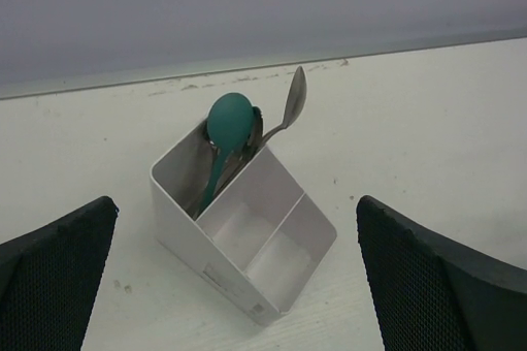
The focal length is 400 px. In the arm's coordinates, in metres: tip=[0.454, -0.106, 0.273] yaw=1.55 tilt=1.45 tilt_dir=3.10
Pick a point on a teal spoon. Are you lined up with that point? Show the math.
Teal spoon: at (231, 118)
Going straight down, the gripper lands at: (192, 349)
Gap right in the picture ≈ 0.009 m
Gap up in the picture ≈ 0.134 m
Picture right, in the arm's axes = (cos(yaw), sin(yaw)) = (cos(1.55), sin(1.55)) = (0.021, 1.000)
Picture up, in the arm's axes = (-sin(yaw), cos(yaw)) = (-1.000, 0.021)
Move = gap right × picture right + gap up × picture up = 0.009 × (0.021, 1.000) + 0.134 × (-1.000, 0.021) = (-0.134, 0.012) m
Goal = tip + move = (0.454, -0.106) + (-0.134, 0.012) = (0.320, -0.094) m
Length of the move = √((-0.134)² + 0.012²) = 0.135 m
Lined up (within 0.02 m)? 0.135 ≥ 0.02, so no
